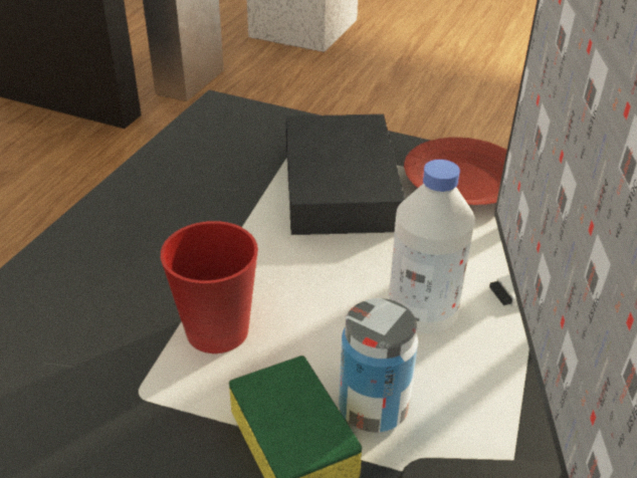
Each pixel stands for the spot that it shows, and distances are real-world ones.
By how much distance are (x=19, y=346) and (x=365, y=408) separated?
335 millimetres

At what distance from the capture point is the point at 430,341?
72.5 centimetres

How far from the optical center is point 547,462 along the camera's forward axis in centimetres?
60.9

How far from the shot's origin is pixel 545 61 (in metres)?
0.51

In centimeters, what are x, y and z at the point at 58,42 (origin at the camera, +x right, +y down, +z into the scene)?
(-82.7, -62.6, 243.0)

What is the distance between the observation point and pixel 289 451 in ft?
1.90

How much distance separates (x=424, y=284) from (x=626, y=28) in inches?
14.01

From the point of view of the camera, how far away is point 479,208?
2.931ft

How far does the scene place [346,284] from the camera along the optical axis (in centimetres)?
78.6

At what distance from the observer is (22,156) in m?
2.40

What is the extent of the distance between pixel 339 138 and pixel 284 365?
0.37 metres

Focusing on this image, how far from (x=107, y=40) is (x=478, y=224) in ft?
5.88

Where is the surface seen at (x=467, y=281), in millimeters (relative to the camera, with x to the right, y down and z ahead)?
(154, 44, 793)

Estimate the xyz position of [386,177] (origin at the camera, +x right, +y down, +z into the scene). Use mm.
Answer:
(77, -70, 866)

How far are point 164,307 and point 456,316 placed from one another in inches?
11.35

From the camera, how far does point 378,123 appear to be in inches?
37.81

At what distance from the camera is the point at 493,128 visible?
256.9cm
